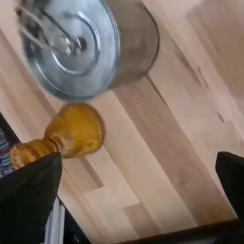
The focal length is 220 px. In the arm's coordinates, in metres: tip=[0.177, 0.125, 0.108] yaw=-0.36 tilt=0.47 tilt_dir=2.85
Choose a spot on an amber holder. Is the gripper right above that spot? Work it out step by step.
Amber holder: at (61, 138)
Spot straight below the gripper: (192, 99)
Offset right in the picture: about -0.117 m
Offset up in the picture: about -0.043 m
Picture right, in the arm's axes = (cos(yaw), sin(yaw)) = (cos(-0.36), sin(-0.36)) = (0.936, -0.352)
Picture up, in the arm's axes = (-sin(yaw), cos(yaw)) = (0.352, 0.936)
Move = offset right * picture right + offset up * picture up = -0.117 * (0.936, -0.352) + (-0.043) * (0.352, 0.936) = (-0.125, 0.001) m
Target = tip + move = (0.177, 0.125) + (-0.125, 0.001) = (0.052, 0.126) m
Length of the move = sqrt((-0.125)^2 + 0.001^2) = 0.125 m
Lined up (within 0.02 m)? 0.125 >= 0.02, so no
